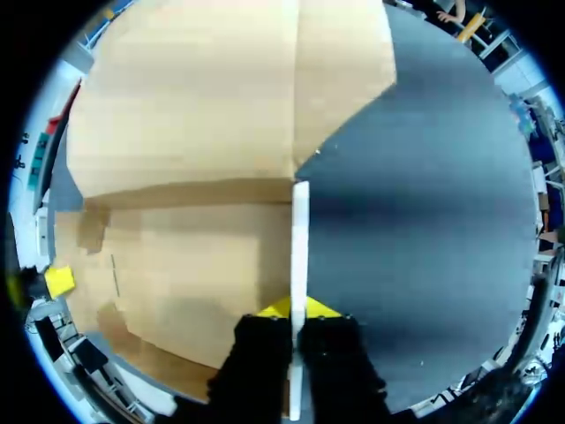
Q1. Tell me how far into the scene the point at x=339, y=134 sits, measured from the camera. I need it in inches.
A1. It's roughly 4.5 in from the lens.

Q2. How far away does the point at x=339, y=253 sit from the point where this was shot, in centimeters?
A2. Estimated at 11.5 cm.

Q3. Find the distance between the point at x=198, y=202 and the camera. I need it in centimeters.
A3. That's 10.6 cm.

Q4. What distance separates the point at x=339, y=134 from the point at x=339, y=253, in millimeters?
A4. I'd say 81 mm.

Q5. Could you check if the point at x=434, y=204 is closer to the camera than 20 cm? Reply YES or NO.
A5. YES.

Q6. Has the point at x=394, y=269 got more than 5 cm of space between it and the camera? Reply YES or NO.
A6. YES.

